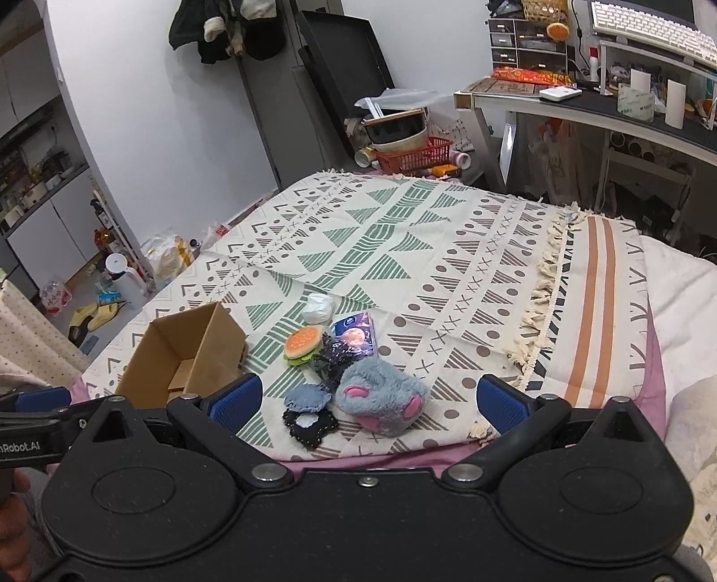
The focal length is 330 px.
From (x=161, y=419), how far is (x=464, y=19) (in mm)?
1196

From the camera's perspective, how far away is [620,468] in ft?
0.150

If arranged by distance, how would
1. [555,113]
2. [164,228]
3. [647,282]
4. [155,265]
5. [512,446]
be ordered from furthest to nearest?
[164,228]
[155,265]
[555,113]
[647,282]
[512,446]

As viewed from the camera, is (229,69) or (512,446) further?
(229,69)

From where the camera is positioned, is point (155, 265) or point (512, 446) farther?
point (155, 265)

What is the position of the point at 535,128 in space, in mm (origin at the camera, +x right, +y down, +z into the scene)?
(519, -516, 856)

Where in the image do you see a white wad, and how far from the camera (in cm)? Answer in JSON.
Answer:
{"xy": [317, 308], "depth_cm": 48.9}

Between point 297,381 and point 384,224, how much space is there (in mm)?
365

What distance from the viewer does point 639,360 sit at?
30.7 cm

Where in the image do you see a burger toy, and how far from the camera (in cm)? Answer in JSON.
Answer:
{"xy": [305, 344], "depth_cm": 43.4}

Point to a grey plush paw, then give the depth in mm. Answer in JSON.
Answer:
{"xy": [381, 396], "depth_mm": 326}

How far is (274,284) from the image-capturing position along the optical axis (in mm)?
596

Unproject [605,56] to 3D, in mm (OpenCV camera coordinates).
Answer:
(541, -543, 465)

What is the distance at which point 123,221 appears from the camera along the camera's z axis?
1.273m

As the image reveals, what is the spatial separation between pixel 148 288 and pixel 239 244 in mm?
1124

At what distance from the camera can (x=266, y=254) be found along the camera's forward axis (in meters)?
0.696

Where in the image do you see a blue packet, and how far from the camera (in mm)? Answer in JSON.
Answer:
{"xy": [356, 334], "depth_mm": 438}

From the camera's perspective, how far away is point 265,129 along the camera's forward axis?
1678mm

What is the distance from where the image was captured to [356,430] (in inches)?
14.43

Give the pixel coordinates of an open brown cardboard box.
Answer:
[188,358]

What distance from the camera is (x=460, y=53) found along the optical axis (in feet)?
2.825

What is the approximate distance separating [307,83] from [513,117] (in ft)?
2.198
